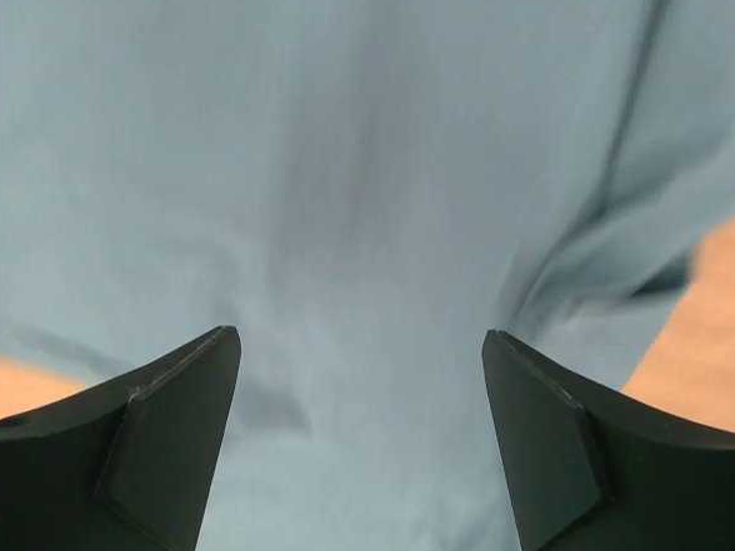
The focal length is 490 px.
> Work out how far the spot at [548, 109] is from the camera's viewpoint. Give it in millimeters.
233 mm
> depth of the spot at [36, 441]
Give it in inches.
2.3 in
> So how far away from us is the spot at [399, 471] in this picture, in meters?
0.306 m
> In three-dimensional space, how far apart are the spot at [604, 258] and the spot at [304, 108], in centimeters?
17.0 cm
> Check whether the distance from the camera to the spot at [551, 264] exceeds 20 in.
no
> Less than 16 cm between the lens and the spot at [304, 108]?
no
